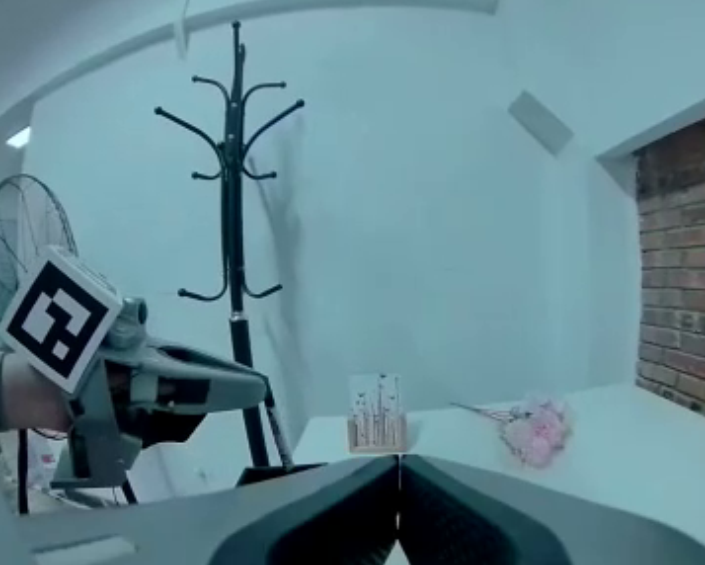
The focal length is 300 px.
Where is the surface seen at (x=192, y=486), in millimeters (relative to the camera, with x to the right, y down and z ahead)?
(-680, 798, 1014)

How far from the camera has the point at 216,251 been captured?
97.7 centimetres

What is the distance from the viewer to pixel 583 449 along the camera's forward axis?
345 millimetres

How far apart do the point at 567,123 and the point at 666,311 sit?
63.5 cm

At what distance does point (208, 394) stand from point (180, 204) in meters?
0.989

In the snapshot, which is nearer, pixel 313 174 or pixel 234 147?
pixel 234 147

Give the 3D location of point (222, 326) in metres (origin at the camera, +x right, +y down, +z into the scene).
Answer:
(-0.436, 0.141, 0.976)

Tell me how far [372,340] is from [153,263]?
2.673 ft

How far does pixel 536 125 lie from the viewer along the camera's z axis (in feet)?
2.686

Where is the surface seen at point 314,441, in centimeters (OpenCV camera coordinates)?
(-7.7, 29.2, 51.5)

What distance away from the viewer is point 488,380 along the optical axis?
0.884 m

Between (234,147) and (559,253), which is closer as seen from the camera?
(234,147)

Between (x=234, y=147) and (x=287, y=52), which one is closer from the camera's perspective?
(x=234, y=147)

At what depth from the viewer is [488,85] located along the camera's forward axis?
0.885 meters

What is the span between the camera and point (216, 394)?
21.0 centimetres

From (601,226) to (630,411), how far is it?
0.560 metres

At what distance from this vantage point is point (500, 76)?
87.9 cm

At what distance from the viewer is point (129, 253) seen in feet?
3.331

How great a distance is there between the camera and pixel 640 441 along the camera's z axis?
0.311 m

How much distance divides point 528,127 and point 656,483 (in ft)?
3.429

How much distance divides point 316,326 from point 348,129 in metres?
0.644
